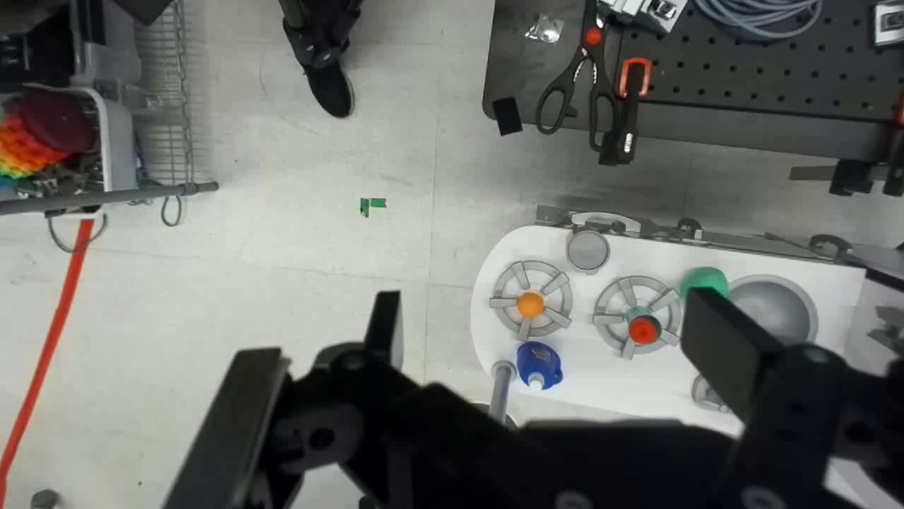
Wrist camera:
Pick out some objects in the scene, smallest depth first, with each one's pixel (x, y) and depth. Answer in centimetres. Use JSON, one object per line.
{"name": "orange black clamp", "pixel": [620, 145], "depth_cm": 57.2}
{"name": "black scissors", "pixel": [592, 46], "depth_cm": 57.6}
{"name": "blue bottle", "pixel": [538, 365], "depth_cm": 84.1}
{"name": "gray metal bowl", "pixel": [777, 305], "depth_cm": 84.1}
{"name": "orange ball", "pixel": [530, 305], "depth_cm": 85.9}
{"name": "toy stove", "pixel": [585, 312], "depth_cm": 87.8}
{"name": "metal wire rack", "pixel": [164, 134], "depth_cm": 143.8}

